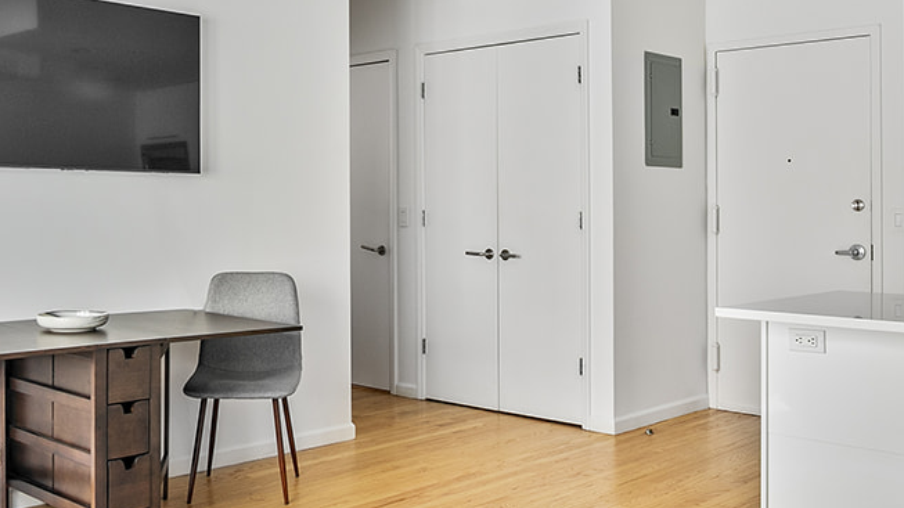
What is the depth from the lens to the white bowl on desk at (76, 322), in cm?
355.7
